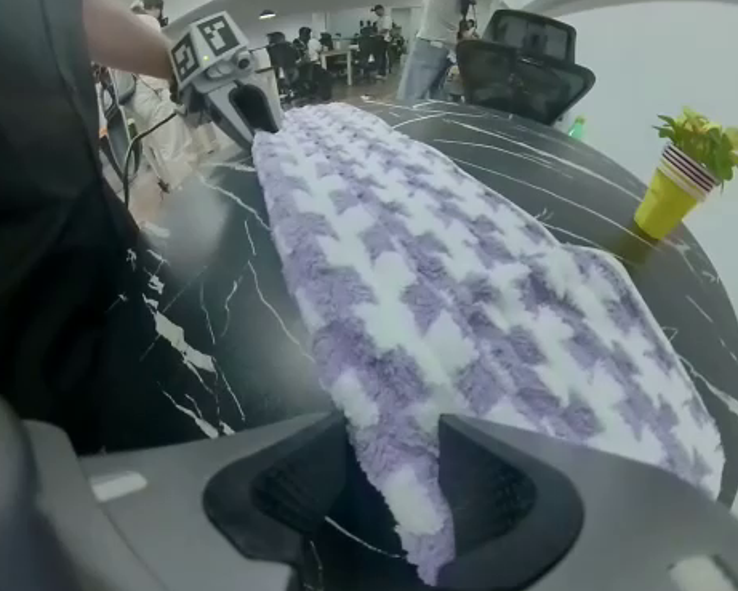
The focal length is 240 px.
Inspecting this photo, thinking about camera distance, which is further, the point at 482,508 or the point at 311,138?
the point at 311,138

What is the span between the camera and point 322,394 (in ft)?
0.39

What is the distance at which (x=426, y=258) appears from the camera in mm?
155

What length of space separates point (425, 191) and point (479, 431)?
191 millimetres

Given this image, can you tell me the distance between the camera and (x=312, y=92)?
332.5 cm

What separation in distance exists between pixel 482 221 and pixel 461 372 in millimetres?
120

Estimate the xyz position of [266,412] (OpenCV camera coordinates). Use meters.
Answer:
(-0.055, 0.061, 0.116)

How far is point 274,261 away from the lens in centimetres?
17.7

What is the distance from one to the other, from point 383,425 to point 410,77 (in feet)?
6.89

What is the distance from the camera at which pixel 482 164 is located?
255 mm

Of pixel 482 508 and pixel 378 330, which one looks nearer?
pixel 482 508

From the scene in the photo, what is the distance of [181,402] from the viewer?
0.396ft

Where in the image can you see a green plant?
[669,199]

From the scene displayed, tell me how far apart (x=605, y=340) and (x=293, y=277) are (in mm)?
202

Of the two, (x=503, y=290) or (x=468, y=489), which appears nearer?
(x=468, y=489)

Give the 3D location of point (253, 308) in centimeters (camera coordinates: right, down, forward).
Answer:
(-7.7, 0.8, 15.5)

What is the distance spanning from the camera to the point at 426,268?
5.87 inches

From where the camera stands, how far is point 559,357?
0.10 metres
